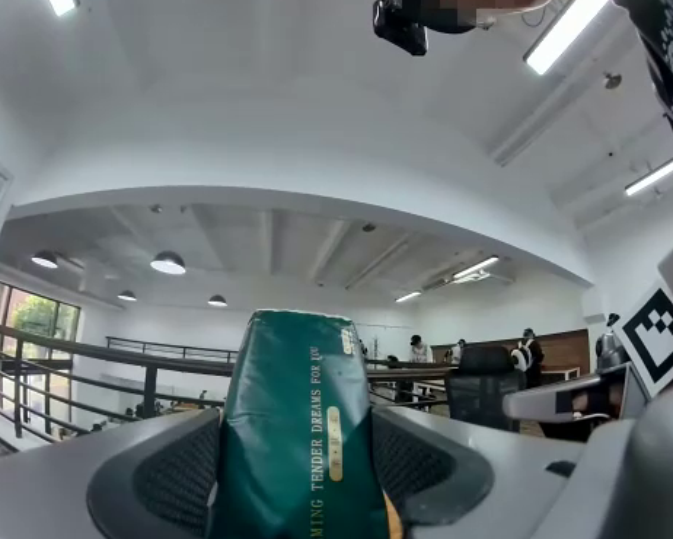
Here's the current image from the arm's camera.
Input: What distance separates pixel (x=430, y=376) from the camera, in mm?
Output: Roughly 1337 millimetres.
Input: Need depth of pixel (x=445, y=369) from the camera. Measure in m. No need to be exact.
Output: Roughly 1.36 metres.
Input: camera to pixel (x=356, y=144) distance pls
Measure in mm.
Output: Roughly 1878 millimetres.
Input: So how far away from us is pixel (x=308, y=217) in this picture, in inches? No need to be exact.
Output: Roughly 171 inches.
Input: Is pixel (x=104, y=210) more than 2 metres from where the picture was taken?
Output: Yes.
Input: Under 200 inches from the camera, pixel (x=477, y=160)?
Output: Yes.
